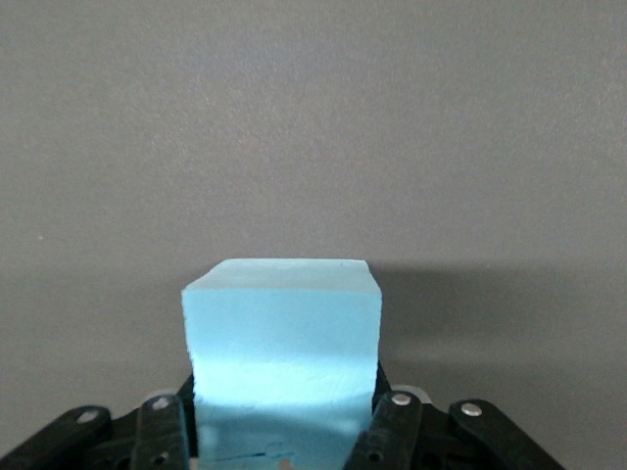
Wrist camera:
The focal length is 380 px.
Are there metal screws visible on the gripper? Yes, there are.
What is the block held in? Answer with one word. Gripper
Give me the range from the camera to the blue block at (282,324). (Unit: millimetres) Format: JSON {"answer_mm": 105}
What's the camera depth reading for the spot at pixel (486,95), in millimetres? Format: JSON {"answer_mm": 161}
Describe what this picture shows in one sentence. A black robot gripper holds a light blue block in front of a plain grey surface.
